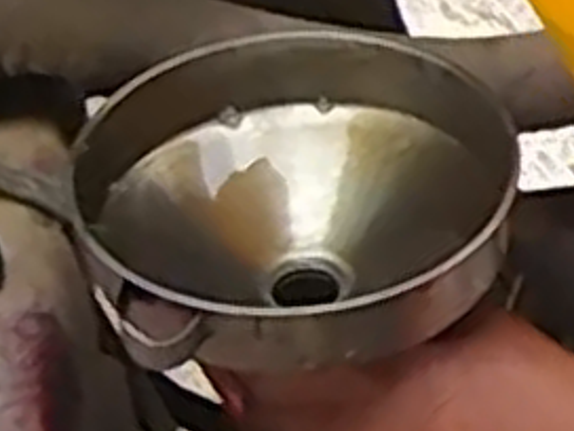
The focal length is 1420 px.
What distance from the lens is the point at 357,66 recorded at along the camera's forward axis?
0.496 metres

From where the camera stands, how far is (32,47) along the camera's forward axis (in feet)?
1.790

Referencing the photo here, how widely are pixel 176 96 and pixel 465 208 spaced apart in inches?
4.17

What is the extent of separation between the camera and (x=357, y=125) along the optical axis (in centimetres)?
49.5

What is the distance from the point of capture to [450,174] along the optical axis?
469 millimetres

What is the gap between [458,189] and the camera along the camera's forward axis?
466mm

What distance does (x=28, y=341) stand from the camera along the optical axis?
47.4cm

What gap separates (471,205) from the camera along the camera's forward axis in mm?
460

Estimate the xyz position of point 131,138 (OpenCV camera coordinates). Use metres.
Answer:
(-0.052, -0.026, 0.480)

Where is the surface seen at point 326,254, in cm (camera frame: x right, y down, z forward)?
(1.3, 1.3, 47.6)

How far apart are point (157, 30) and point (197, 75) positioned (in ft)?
0.248

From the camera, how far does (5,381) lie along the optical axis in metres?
0.460

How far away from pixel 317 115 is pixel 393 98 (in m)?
0.032

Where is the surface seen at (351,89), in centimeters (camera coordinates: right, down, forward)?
(2.3, -4.4, 49.7)

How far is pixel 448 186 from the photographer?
1.531 ft

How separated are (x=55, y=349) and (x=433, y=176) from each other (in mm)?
139
